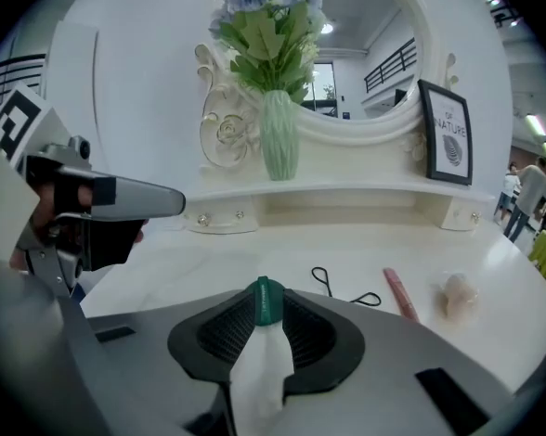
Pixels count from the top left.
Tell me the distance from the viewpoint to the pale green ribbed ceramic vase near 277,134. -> about 16.8cm
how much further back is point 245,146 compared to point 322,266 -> about 11.1cm
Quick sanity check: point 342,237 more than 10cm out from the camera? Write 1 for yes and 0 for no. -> 1
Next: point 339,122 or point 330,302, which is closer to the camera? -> point 330,302
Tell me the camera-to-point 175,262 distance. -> about 20.6cm
